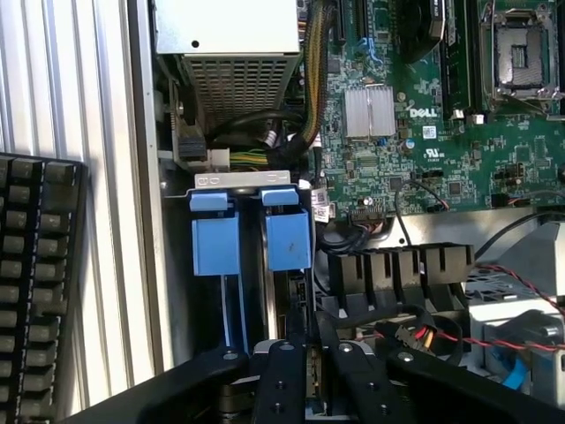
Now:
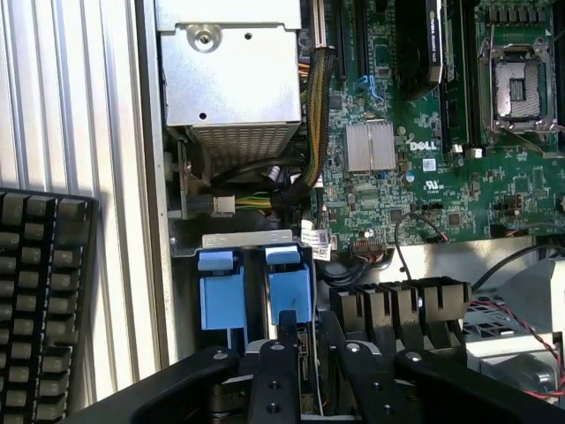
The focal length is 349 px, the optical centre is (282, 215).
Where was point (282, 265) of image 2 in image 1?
[280, 207]
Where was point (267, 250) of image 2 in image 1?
[264, 192]
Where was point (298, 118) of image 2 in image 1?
[297, 49]
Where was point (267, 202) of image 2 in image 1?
[263, 159]
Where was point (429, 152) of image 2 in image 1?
[429, 119]
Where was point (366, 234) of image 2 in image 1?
[365, 202]
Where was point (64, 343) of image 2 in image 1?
[51, 313]
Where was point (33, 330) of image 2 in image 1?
[19, 298]
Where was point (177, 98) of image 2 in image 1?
[168, 24]
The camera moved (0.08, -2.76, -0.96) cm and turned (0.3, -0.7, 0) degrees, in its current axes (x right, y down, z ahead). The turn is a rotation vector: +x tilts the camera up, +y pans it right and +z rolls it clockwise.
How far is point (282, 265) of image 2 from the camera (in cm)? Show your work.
In image 1: (280, 207)
Lens distortion: small
With the camera's turn undone = (280, 207) rotated by (-0.3, 0.7, 0) degrees = (284, 209)
Parallax in y = 209 - 265 = -56 px
Pixels from centre = 209 - 215 = -6 px
Depth = (focal length × move down - pixels from centre × move ahead) / parallax = (349 × (-2.76) - (-6) × (-0.96)) / (-56) = (-963.24 - 5.76) / (-56) = -969 / (-56) = 17.3 cm
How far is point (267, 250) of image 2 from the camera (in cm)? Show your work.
In image 1: (264, 192)
Lens distortion: small
With the camera's turn undone = (264, 192) rotated by (-0.3, 0.7, 0) degrees = (268, 194)
Parallax in y = 194 - 250 = -56 px
Pixels from centre = 194 - 215 = -21 px
Depth = (focal length × move down - pixels from centre × move ahead) / parallax = (349 × (-2.76) - (-21) × (-0.96)) / (-56) = (-963.24 - 20.16) / (-56) = -983.4 / (-56) = 17.6 cm
